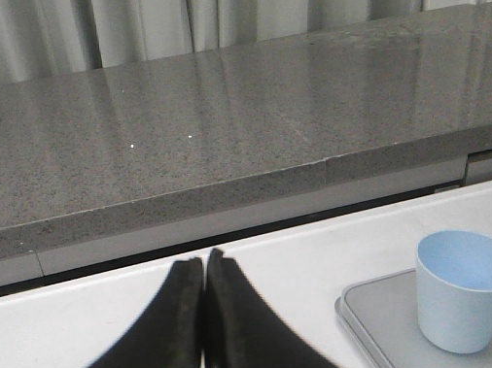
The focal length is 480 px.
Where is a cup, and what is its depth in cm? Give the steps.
Pixel: (465, 268)
Opposite edges: (464, 231), (464, 352)
Span in pixels = 352 − 231 = 121 px
Physical span ≈ 10.0 cm
Distance from the camera = focal length × physical span / span in pixels = 480 × 10.0 / 121 = 39.7 cm
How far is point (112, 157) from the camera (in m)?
0.674
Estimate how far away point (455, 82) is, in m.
0.772
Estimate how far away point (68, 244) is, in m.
0.573
